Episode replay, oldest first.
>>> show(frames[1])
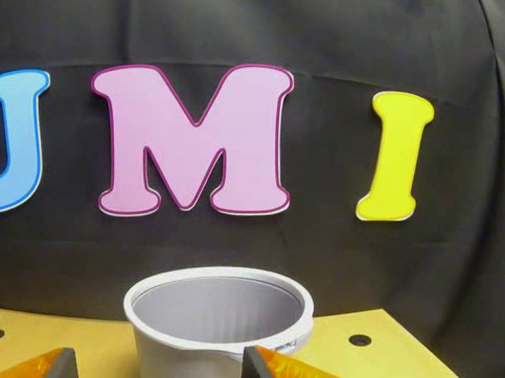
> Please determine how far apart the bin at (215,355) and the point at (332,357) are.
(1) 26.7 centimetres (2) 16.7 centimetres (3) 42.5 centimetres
(3) 42.5 centimetres
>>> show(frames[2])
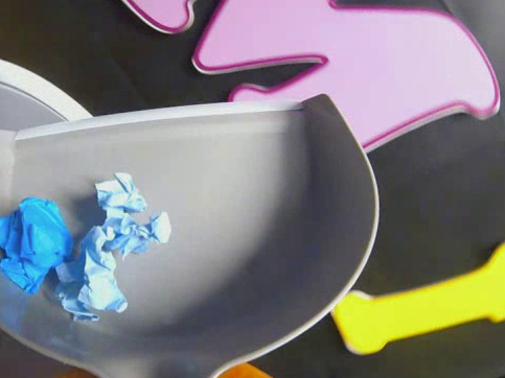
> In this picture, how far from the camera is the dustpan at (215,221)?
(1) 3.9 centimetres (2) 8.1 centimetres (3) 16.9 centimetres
(3) 16.9 centimetres
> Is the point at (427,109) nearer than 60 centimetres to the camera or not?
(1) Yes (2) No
(1) Yes
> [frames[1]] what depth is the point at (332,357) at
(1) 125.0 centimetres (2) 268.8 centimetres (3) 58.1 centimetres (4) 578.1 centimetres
(3) 58.1 centimetres
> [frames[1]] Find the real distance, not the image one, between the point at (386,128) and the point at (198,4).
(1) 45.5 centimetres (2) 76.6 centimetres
(1) 45.5 centimetres
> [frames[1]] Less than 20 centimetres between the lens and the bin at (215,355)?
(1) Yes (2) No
(2) No
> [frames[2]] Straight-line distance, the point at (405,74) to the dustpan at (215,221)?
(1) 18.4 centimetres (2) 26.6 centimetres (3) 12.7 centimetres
(2) 26.6 centimetres
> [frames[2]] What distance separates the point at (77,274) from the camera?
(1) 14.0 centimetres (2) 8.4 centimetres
(1) 14.0 centimetres
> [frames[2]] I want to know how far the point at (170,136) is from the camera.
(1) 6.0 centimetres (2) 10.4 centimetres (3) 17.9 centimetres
(3) 17.9 centimetres
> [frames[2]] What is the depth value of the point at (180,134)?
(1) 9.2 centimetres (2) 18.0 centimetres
(2) 18.0 centimetres
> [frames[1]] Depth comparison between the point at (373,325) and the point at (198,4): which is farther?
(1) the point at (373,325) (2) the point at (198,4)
(1) the point at (373,325)
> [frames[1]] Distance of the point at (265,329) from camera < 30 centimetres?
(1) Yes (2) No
(2) No
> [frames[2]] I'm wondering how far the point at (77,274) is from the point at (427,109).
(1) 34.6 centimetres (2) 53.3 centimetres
(1) 34.6 centimetres
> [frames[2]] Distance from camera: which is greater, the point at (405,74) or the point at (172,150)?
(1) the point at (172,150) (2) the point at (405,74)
(2) the point at (405,74)
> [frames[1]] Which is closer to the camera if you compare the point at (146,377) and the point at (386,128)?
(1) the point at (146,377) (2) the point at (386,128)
(1) the point at (146,377)
